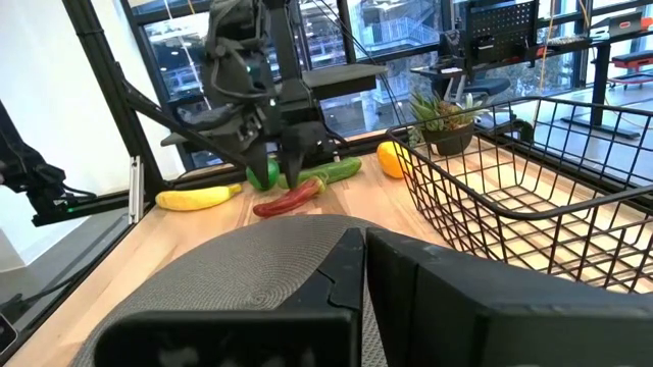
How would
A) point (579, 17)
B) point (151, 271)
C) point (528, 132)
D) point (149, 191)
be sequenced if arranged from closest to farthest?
point (151, 271) < point (528, 132) < point (149, 191) < point (579, 17)

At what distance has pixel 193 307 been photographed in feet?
1.146

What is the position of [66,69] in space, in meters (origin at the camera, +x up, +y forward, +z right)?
(0.956, 2.738, -2.240)

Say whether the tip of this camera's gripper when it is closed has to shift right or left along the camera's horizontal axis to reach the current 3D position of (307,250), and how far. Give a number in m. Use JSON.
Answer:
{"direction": "left", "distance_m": 0.044}

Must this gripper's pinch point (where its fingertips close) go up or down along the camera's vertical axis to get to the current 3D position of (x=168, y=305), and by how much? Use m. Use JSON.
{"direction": "down", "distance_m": 0.116}

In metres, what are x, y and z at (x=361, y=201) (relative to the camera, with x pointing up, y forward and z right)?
(-0.029, 0.539, 0.047)

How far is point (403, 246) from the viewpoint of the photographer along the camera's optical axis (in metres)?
0.084

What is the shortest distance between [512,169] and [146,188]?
73.1 cm

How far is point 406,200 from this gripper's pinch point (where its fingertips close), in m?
0.417

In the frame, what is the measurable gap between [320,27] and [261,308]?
3190 millimetres

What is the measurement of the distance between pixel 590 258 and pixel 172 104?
392.3 centimetres

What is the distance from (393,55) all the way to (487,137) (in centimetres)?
312.4

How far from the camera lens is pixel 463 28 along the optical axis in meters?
2.291

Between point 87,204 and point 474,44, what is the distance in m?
2.349

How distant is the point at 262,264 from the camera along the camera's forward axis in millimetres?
415

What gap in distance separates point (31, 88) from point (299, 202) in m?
3.245

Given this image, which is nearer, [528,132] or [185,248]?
[185,248]

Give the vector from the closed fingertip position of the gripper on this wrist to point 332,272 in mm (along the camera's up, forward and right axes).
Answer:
(0, -39, -11)

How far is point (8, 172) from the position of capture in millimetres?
691

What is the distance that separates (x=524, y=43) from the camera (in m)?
2.250

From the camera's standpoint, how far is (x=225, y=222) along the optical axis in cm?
56.6

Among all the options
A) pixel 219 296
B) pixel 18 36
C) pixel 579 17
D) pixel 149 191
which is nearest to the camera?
pixel 219 296

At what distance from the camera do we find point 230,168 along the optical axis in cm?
78.9

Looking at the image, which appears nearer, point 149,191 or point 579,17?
point 149,191

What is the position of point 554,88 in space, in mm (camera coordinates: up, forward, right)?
(1026, 3515, 2381)

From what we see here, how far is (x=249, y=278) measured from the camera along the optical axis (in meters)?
0.391

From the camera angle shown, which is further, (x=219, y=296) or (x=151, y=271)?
(x=151, y=271)
